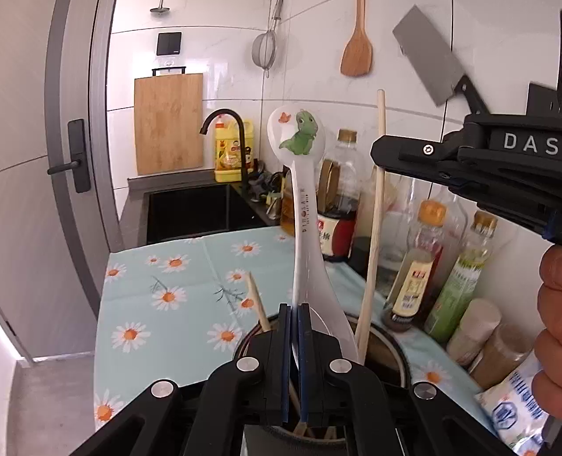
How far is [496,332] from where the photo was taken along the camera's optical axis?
0.247 meters

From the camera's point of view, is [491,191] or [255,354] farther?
[491,191]

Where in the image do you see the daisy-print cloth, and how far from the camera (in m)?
(171,298), 0.415 m

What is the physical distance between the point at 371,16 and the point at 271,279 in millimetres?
577

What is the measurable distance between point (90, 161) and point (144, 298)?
0.748 metres

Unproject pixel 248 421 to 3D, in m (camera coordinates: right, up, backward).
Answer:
(-0.010, -0.054, -0.062)

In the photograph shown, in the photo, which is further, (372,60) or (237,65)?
(237,65)

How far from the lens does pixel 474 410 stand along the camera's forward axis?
0.221 metres

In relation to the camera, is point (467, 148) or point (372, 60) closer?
point (467, 148)

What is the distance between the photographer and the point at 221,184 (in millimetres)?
994

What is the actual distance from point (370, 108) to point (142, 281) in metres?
0.553

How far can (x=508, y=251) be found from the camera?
0.276 meters

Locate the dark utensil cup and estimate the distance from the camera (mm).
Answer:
[387,347], 157 mm

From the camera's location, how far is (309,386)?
0.229 feet

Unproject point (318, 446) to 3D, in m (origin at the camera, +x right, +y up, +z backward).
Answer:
(0.016, -0.101, -0.095)

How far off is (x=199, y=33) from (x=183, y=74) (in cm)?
17.2

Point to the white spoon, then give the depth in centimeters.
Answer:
(300, 197), 12.4 centimeters

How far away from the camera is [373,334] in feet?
0.556

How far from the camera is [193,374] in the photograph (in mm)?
290

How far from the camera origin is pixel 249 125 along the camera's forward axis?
3.228ft
